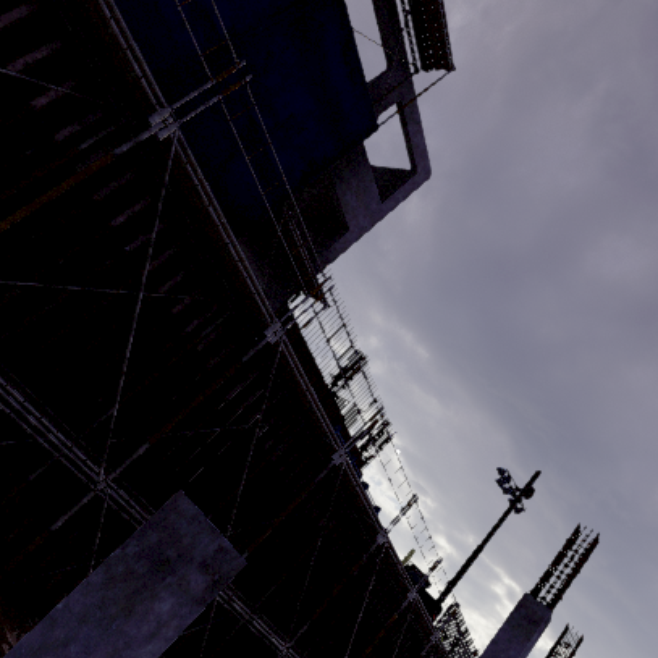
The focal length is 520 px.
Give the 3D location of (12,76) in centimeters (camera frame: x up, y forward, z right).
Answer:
(349, 699, -441)

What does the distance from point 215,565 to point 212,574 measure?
0.30 feet

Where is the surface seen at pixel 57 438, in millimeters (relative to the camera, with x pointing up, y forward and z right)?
(-1642, 7378, -4059)

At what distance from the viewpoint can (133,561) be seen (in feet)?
13.1

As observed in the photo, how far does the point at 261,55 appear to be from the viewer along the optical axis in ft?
42.2

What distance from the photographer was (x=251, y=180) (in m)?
13.8

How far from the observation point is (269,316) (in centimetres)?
959

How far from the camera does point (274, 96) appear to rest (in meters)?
13.4

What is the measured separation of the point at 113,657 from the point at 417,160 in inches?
778

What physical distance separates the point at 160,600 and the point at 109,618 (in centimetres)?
38

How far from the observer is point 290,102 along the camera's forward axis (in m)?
13.8

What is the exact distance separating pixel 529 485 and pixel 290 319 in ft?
62.3

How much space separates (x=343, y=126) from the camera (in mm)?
15340

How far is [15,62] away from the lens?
694 cm

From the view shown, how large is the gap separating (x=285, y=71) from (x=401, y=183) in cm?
818

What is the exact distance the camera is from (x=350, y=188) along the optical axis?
18.6 meters

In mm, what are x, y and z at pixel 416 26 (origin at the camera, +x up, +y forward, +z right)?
(10056, 17833, 2826)
